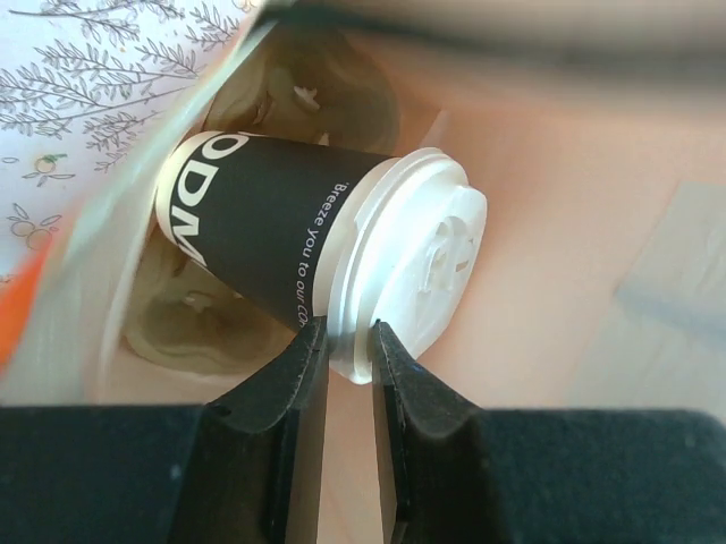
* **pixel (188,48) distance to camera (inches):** 10
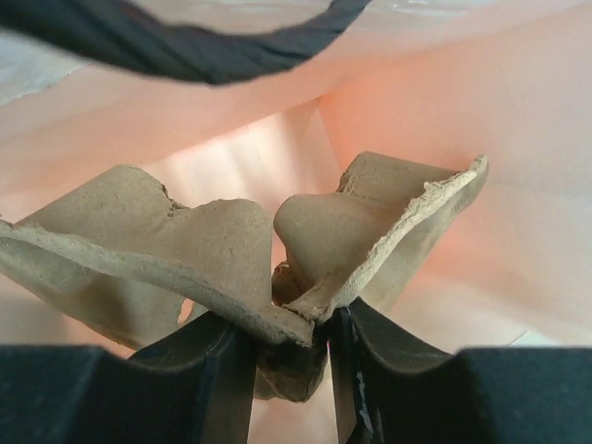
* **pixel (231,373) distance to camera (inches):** 3
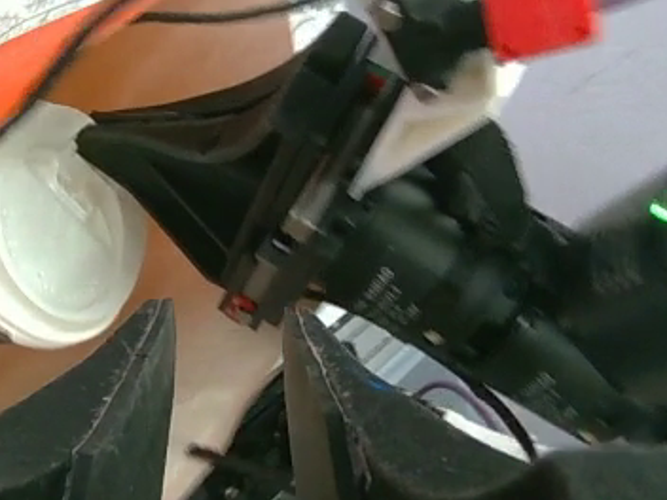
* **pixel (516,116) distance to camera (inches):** 28
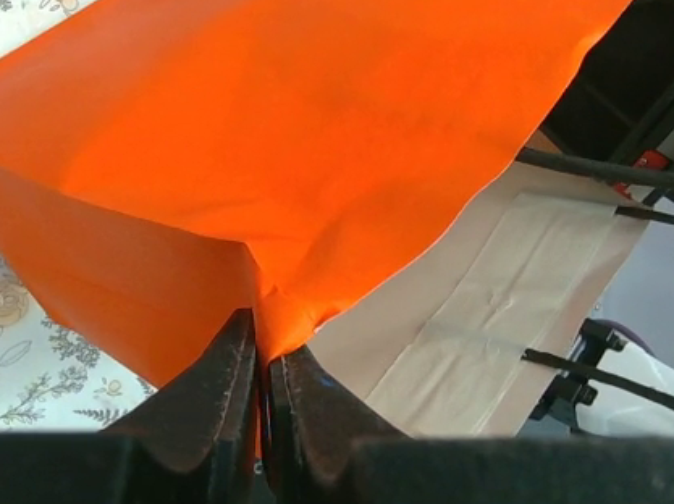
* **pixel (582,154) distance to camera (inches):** 9
